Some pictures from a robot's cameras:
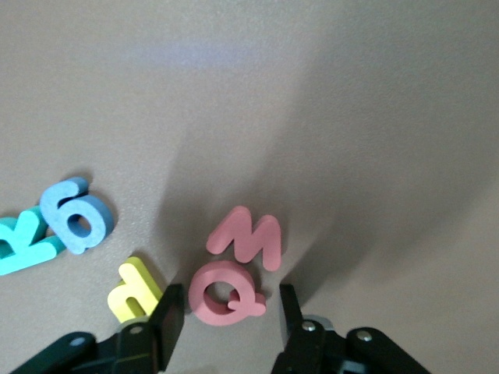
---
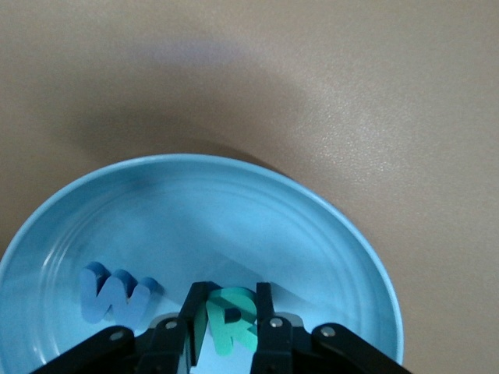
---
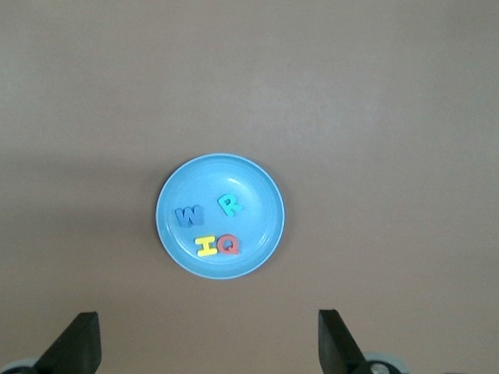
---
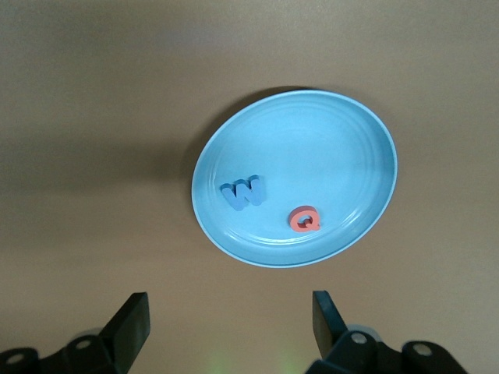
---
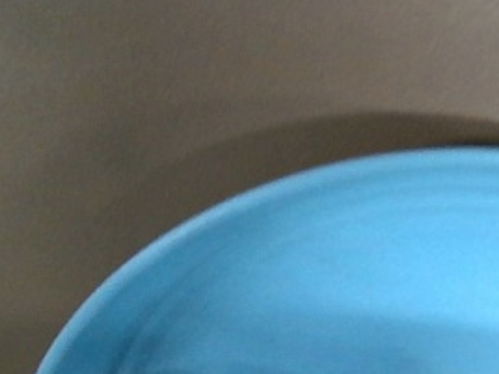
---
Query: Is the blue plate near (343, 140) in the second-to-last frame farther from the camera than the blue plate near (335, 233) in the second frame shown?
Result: yes
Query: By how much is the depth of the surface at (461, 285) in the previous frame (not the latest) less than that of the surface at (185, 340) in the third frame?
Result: 19 cm
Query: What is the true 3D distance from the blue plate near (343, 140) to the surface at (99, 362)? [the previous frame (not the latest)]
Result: 26 cm
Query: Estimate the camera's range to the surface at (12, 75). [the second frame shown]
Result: 14 cm
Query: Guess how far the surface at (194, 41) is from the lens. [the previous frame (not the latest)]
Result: 23 cm
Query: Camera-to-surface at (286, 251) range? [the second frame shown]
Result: 15 cm
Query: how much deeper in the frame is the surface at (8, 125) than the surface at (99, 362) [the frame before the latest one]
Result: 16 cm
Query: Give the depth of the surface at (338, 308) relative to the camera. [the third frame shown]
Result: 63 cm
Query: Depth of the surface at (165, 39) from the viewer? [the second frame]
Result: 14 cm
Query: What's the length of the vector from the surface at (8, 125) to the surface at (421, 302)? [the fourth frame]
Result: 54 cm
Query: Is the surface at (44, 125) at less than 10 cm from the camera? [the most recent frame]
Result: no
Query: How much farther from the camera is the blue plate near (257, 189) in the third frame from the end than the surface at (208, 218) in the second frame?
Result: 44 cm
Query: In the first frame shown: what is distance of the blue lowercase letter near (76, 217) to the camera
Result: 14 cm
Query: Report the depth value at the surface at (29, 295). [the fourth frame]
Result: 35 cm
